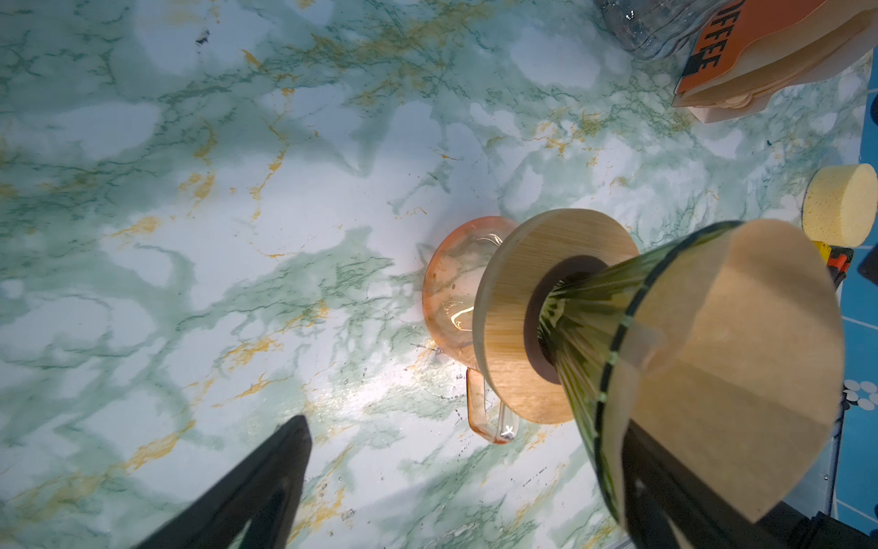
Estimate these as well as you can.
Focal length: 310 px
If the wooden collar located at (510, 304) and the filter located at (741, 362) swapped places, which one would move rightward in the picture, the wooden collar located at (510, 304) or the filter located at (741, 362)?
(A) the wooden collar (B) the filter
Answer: (A)
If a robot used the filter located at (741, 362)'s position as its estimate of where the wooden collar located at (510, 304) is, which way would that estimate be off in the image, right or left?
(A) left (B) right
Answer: (B)
